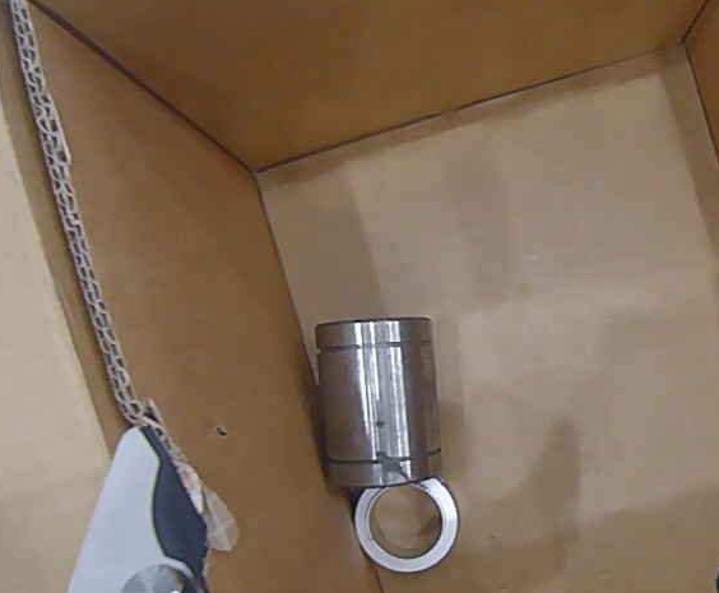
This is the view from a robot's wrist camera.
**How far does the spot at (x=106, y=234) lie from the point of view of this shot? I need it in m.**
Somewhere near 0.183 m.

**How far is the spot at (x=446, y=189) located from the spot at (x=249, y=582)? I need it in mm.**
Straight line: 197 mm.

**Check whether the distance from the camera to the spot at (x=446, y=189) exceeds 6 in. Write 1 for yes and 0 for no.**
1

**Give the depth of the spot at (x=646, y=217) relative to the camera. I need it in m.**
0.280 m, roughly.

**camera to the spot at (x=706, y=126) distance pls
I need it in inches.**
About 10.9 in from the camera.

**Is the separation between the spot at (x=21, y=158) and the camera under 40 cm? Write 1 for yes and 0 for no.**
1

